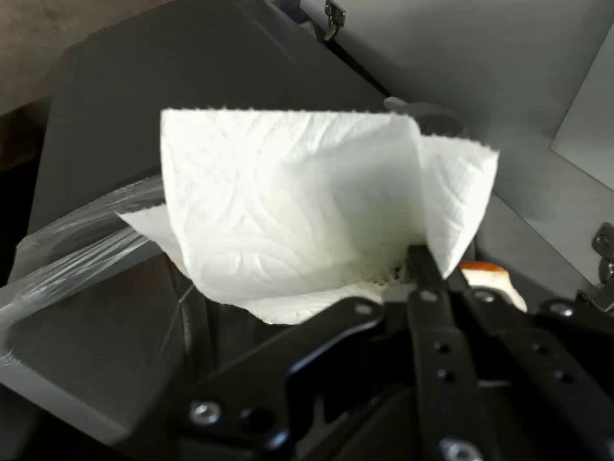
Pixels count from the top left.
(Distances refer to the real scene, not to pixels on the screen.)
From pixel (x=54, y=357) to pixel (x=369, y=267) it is 314 mm.
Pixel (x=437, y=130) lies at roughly 348 mm from the camera.
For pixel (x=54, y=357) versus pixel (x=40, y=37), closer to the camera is pixel (x=54, y=357).
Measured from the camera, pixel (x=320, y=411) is 112 mm away.
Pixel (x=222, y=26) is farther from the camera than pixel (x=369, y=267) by 448 mm.
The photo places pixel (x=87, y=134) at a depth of 502 mm.
